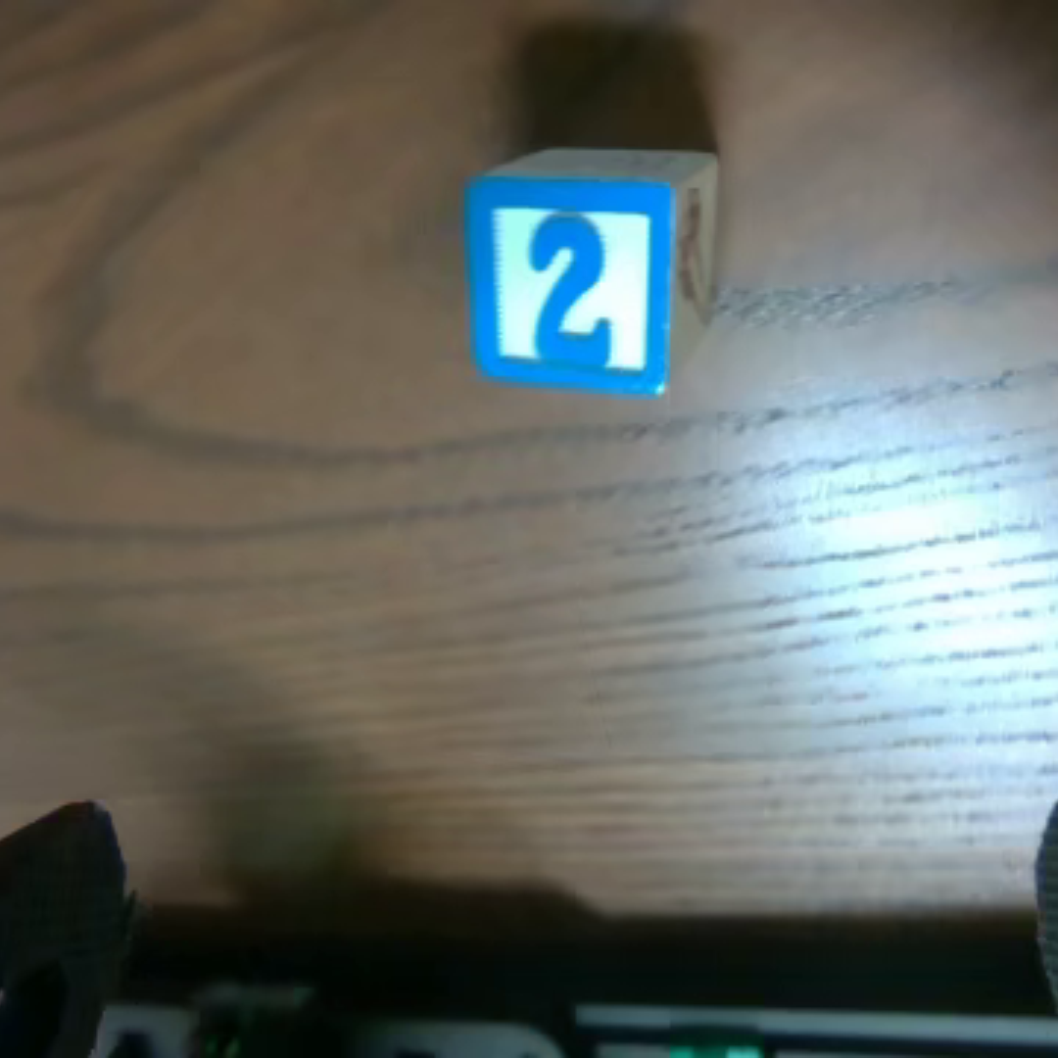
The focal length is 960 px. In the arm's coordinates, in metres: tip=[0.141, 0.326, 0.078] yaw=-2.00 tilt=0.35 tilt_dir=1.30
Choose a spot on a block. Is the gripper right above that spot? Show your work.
Block: at (586, 218)
Going straight down, the gripper lands at: (744, 495)
Gap right in the picture ≈ -0.020 m
Gap up in the picture ≈ 0.053 m
Picture right, in the arm's axes = (cos(yaw), sin(yaw)) = (cos(-2.00), sin(-2.00)) = (-0.416, -0.909)
Picture up, in the arm's axes = (-sin(yaw), cos(yaw)) = (0.909, -0.416)
Move = gap right × picture right + gap up × picture up = -0.020 × (-0.416, -0.909) + 0.053 × (0.909, -0.416) = (0.056, -0.004) m
Goal = tip + move = (0.141, 0.326) + (0.056, -0.004) = (0.197, 0.322) m
Distance to move = √(0.056² + (-0.004)²) = 0.056 m
Lined up (within 0.02 m)? 0.056 ≥ 0.02, so no
